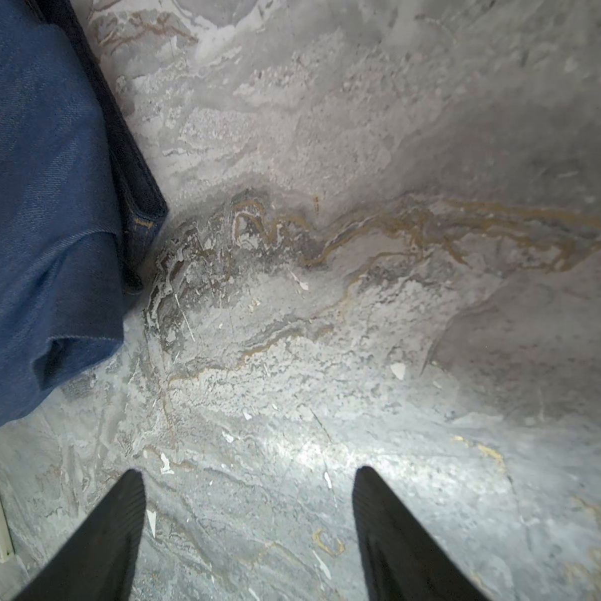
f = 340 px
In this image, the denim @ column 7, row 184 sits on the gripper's left.
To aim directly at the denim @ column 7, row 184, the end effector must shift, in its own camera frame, up.
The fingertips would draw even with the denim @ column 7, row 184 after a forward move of one hundred forty-eight millimetres.
